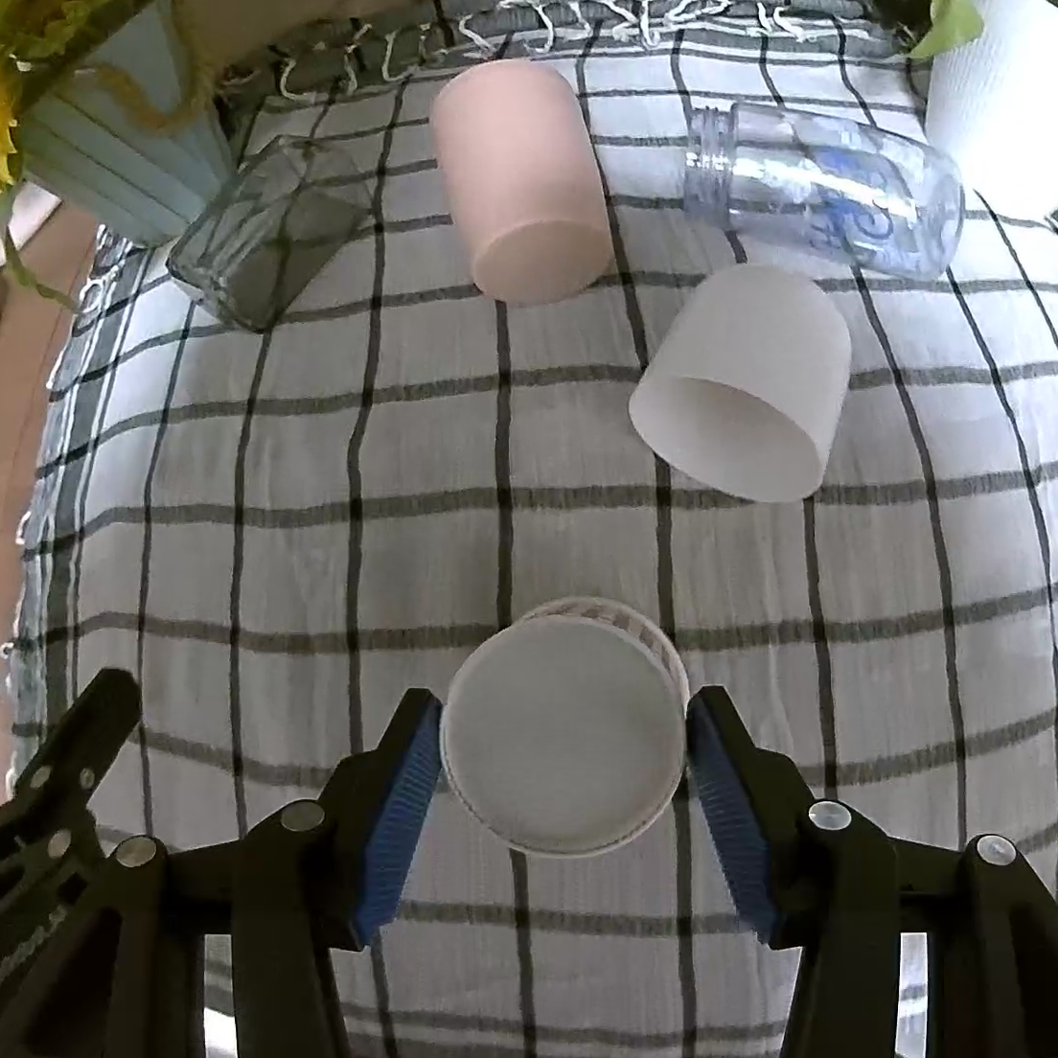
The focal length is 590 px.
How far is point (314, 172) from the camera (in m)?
0.235
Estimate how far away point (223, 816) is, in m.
0.202
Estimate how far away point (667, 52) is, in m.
0.283
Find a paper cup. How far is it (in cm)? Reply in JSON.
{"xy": [564, 740], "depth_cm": 11.1}
